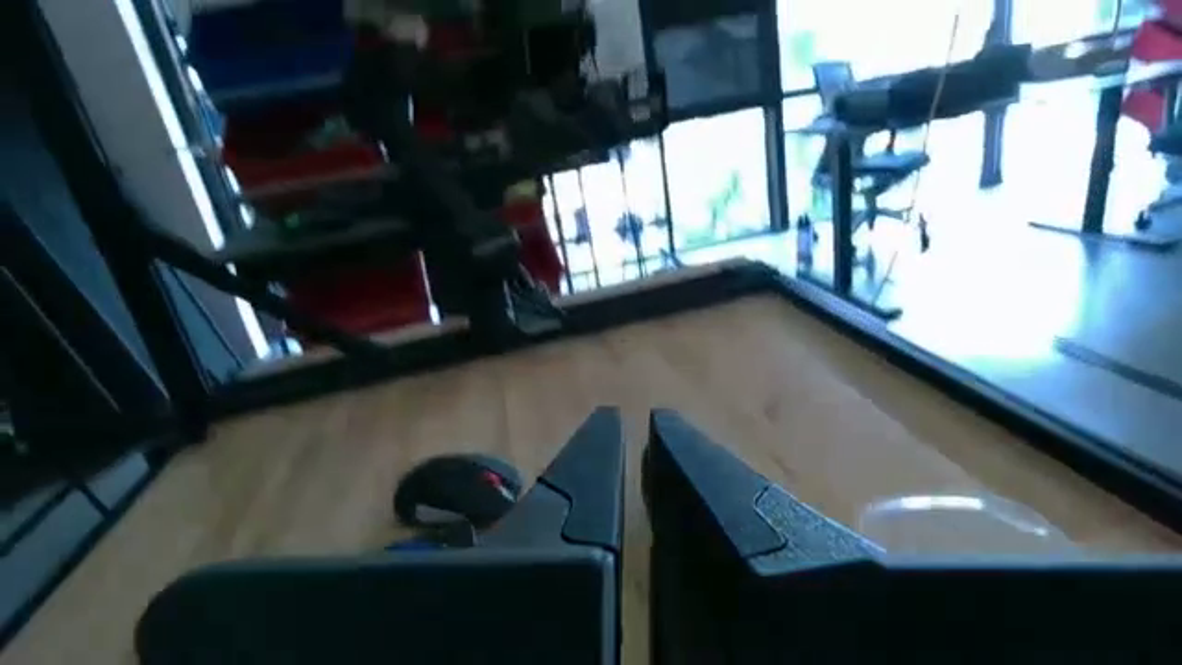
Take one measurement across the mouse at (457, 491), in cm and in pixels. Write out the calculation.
Physical span ≈ 5.1 cm
Edges: (456, 520), (459, 456)
Span in the image = √((459 − 456)² + (520 − 456)²) = 64 px
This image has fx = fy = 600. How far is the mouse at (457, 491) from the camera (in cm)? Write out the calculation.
Distance from the camera = focal length × physical span ÷ span in the image = 600 × 5.1 ÷ 64 = 47.8 cm
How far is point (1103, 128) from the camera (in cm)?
296.5
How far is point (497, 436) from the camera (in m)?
0.560
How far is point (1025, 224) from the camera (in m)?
3.369
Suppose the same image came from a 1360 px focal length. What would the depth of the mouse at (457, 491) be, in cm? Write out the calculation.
Distance from the camera = focal length × physical span ÷ span in the image = 1360 × 5.1 ÷ 64 = 108.4 cm
